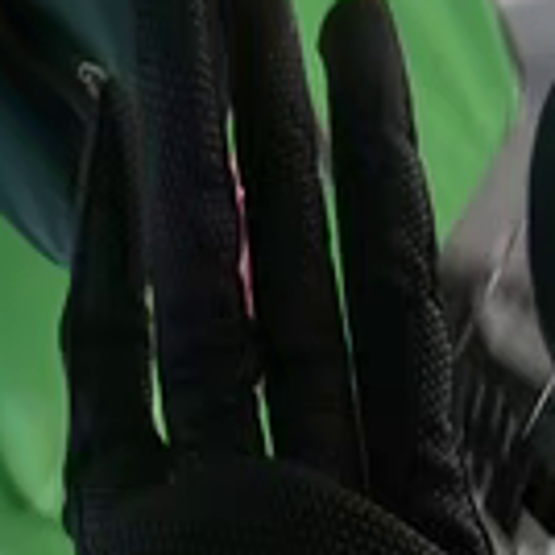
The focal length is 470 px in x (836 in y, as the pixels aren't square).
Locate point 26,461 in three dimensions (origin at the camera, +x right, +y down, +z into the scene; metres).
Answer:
(-0.647, 0.267, 1.206)

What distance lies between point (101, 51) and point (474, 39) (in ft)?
4.100

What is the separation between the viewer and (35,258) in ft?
3.904

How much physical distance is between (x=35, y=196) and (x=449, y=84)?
50.26 inches

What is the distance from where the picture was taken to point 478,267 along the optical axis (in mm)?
2960

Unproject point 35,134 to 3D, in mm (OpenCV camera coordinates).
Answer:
(-369, -123, 702)

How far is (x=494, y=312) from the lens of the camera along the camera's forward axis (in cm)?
291.7

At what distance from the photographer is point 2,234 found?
1.158 metres

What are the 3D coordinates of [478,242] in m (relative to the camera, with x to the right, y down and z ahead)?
(1.275, -0.128, 2.973)

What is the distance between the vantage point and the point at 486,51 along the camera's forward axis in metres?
1.539

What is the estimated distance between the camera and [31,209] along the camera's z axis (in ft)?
2.394

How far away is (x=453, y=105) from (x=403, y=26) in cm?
23.8

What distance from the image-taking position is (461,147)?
5.168ft

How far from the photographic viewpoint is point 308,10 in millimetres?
1340

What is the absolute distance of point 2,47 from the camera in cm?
66.5

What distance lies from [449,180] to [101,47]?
1.212 metres
